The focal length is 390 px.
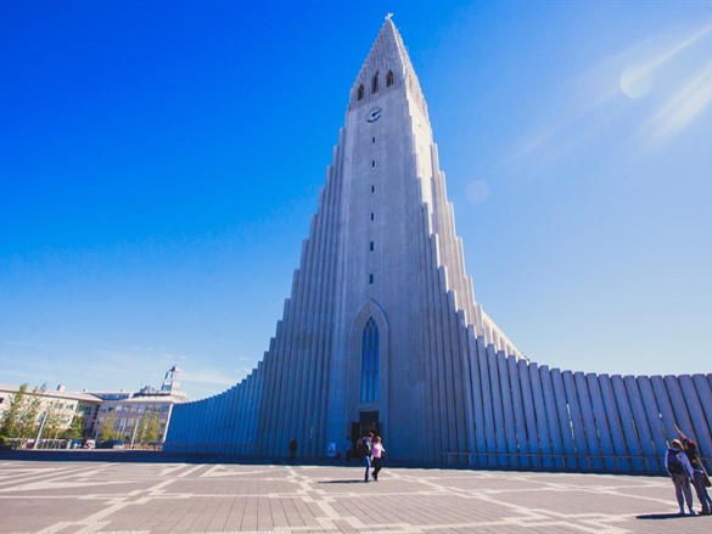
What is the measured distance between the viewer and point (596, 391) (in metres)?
19.7

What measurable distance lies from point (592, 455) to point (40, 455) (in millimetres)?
31267

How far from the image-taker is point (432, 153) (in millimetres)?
39408

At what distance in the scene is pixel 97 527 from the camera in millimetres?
5822

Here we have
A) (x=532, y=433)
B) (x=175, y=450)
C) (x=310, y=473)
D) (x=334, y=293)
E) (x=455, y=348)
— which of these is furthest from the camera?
(x=175, y=450)

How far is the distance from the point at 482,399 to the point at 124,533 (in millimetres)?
20699

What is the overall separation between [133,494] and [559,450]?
754 inches

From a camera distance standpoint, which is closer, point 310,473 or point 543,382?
point 310,473

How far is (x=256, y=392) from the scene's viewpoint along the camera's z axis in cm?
3187

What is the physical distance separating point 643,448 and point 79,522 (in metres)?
21.9

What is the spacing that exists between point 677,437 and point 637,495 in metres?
10.2

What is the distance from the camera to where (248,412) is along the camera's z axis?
31.9 m

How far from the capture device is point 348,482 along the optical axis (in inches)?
473

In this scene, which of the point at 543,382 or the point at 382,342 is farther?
the point at 382,342

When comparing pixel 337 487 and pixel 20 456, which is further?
pixel 20 456

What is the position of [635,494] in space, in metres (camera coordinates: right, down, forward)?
(7.59, 6.16, 10.29)

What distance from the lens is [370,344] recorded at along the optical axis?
28964mm

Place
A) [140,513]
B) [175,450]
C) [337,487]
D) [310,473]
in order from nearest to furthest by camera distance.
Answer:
[140,513]
[337,487]
[310,473]
[175,450]

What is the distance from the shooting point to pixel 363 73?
44432mm

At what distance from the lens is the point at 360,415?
88.9ft

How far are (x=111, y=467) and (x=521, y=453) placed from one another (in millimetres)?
19273

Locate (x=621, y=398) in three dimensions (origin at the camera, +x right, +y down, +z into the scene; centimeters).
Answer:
(1328, 656, 1902)

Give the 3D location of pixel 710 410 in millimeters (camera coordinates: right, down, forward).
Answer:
(15929, 6445, 16928)
